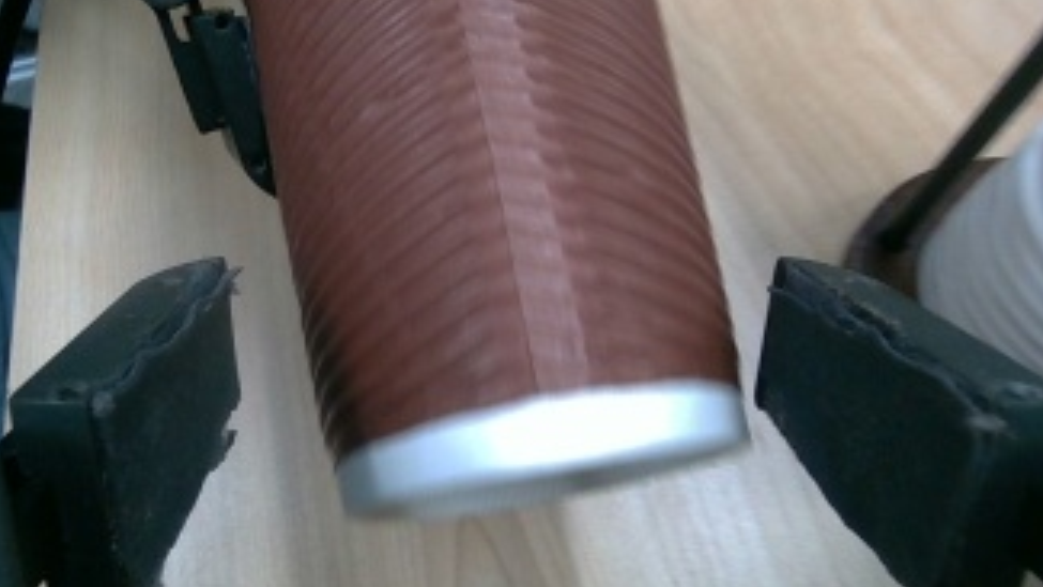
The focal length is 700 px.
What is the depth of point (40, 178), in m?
0.252
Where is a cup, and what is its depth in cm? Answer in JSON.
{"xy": [486, 197], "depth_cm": 8.5}
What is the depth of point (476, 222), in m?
0.085
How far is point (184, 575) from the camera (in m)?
0.180
